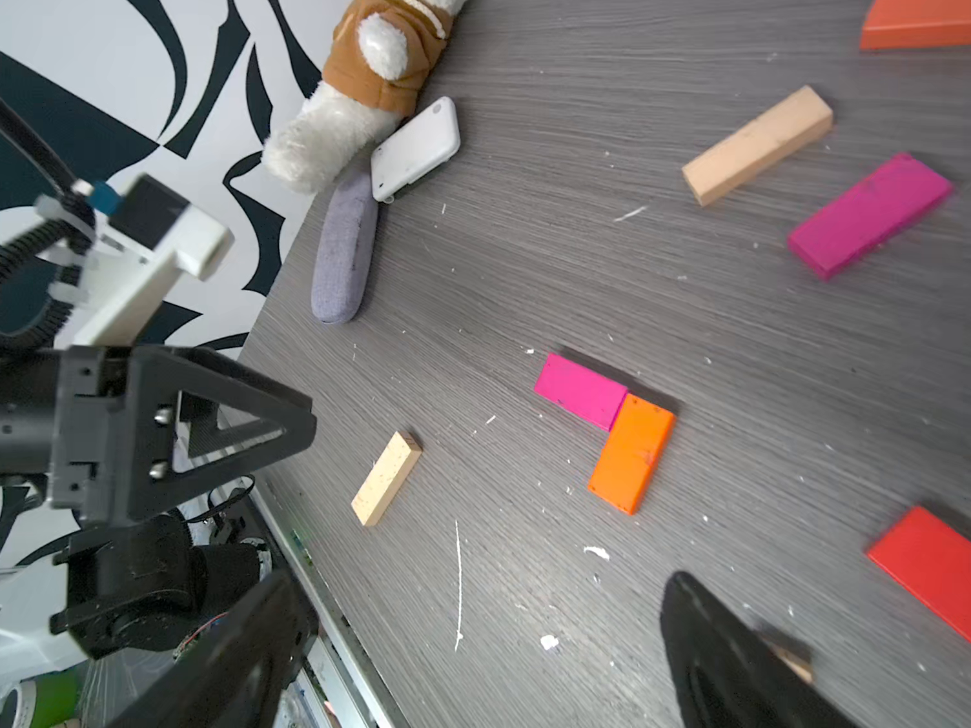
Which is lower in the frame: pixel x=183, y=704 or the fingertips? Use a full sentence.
Pixel x=183, y=704 is lower in the frame.
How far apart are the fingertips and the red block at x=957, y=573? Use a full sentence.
The red block at x=957, y=573 lies roughly 20.6 centimetres from the fingertips.
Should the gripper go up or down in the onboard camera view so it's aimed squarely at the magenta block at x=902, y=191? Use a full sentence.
Aiming the end effector at the magenta block at x=902, y=191 requires, in the camera image, a move up.
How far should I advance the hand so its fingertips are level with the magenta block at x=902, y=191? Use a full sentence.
The fingertips would draw level with the magenta block at x=902, y=191 after a forward move of 15.9 centimetres.
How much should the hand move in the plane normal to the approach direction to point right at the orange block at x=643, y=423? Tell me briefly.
Move 9.1 centimetres right and 6.5 centimetres down.
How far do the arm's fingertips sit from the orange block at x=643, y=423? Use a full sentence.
The orange block at x=643, y=423 is located 18.4 centimetres from the end effector's fingertips.
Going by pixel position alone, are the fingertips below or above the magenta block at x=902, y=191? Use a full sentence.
In the photo, the fingertips are below the magenta block at x=902, y=191.
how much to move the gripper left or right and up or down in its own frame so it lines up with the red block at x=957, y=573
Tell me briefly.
You'd move 18.7 centimetres right and 6.5 centimetres down.
